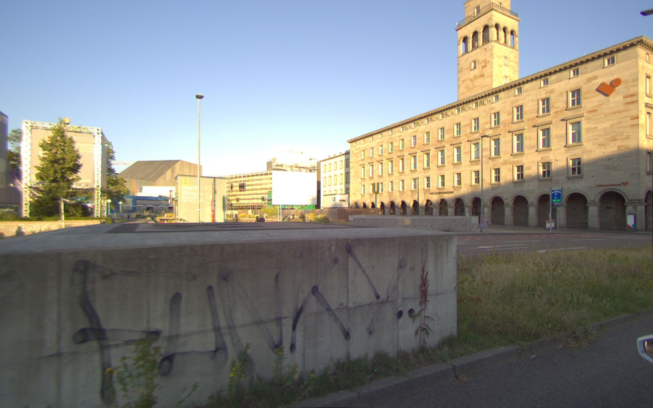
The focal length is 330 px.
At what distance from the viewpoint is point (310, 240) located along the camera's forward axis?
2707 millimetres

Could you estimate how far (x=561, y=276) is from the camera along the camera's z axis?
5430mm

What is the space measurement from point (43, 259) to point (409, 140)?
208 ft

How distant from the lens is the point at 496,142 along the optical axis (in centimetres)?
5379

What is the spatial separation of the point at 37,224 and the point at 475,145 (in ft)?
181

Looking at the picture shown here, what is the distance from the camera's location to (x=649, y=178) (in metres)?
38.2

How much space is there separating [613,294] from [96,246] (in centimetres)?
661

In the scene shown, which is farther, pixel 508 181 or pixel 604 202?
pixel 508 181

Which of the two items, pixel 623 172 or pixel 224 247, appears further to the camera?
pixel 623 172

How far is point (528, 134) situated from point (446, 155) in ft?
47.1

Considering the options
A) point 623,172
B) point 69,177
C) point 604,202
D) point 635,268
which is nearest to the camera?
point 635,268

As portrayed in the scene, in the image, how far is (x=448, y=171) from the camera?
2313 inches

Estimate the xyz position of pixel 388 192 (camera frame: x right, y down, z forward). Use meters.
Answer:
(12.99, -2.88, 73.30)

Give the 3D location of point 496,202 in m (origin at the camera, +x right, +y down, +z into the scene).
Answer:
(27.28, -0.69, 54.46)

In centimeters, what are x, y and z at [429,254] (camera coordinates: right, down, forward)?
(100, 46, 333)

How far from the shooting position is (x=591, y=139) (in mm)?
39971

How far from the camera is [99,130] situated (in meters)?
30.2

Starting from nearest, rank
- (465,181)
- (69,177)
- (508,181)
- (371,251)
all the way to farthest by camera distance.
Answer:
(371,251)
(69,177)
(508,181)
(465,181)

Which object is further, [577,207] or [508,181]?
[508,181]

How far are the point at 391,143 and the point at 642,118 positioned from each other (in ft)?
134

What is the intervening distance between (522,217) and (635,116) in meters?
18.4

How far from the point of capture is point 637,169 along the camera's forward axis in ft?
120

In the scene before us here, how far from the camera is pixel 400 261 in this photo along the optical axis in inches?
123
